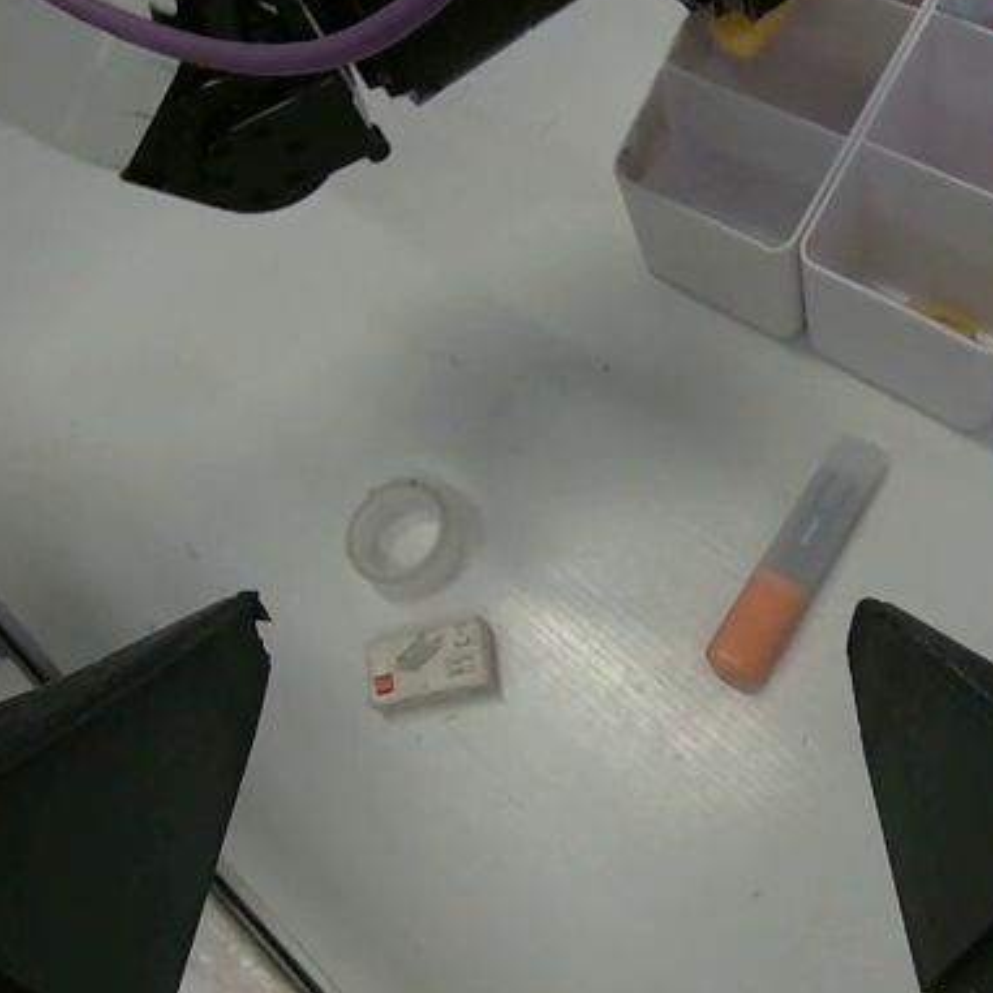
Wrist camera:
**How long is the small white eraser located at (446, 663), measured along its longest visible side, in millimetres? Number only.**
55

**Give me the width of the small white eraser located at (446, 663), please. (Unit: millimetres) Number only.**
30

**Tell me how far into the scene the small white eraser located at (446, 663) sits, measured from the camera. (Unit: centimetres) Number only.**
43.5

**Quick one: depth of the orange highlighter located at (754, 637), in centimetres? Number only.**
41.2

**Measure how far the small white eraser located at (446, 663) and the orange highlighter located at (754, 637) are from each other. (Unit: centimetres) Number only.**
13.0

